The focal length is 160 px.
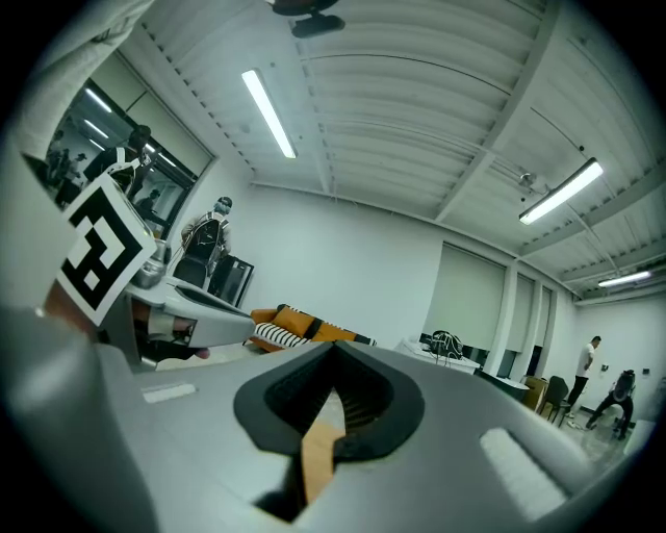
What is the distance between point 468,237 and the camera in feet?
7.003

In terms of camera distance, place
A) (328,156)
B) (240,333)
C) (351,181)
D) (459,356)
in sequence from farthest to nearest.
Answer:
(351,181) > (328,156) > (459,356) > (240,333)

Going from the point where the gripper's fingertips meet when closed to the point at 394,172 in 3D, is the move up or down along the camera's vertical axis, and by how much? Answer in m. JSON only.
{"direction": "up", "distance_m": 1.262}

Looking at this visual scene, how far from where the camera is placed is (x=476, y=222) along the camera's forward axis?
6.177ft

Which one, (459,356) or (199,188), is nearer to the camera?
(459,356)

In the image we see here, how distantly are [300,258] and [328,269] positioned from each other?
494mm

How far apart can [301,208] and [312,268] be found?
1123 millimetres

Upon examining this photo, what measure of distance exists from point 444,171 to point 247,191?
139.14 inches

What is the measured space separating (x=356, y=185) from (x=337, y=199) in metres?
0.424

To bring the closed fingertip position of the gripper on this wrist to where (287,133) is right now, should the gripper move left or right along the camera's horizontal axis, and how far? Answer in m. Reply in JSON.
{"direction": "left", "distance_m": 0.522}

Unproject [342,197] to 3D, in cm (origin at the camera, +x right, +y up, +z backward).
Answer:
(11.6, 109.8, -242.4)

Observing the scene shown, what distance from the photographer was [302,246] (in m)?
2.518

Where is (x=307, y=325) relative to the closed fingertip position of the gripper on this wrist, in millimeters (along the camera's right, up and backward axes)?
(-369, -750, -1898)

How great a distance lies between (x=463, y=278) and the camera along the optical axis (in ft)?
6.897

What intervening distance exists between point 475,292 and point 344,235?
2.318 m

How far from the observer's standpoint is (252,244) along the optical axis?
8.788ft

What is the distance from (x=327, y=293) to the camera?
229.0 centimetres

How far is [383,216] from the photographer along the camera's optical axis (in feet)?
8.000

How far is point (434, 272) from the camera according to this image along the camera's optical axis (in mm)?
2120

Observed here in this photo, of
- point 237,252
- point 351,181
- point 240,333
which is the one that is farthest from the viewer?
point 237,252

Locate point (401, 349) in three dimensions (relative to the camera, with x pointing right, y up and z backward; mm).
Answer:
(882, -1135, -1887)

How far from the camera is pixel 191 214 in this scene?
2064 millimetres

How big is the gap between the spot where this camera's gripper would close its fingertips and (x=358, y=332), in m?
2.207

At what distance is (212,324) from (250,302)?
2.739 meters

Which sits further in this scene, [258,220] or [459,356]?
[258,220]

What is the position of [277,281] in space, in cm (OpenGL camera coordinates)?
(-94.3, -26.6, -244.7)

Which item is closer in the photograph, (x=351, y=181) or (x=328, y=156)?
(x=328, y=156)
